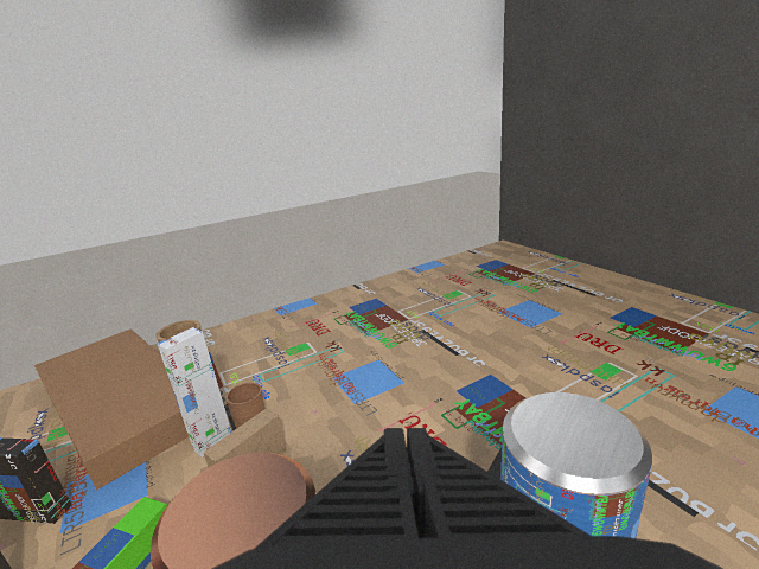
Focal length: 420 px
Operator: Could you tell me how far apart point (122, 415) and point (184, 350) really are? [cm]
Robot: around 11.5 centimetres
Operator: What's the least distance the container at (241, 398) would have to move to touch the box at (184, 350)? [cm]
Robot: around 0.7 centimetres
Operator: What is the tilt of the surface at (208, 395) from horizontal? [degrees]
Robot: around 90 deg
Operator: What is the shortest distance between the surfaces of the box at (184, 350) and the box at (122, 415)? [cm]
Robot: around 1.9 centimetres
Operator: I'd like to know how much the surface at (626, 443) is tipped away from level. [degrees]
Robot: around 0 deg
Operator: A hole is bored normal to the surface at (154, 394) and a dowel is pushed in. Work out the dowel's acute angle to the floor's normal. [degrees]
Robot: around 0 deg
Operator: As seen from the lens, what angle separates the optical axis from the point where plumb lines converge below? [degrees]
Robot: around 67 deg
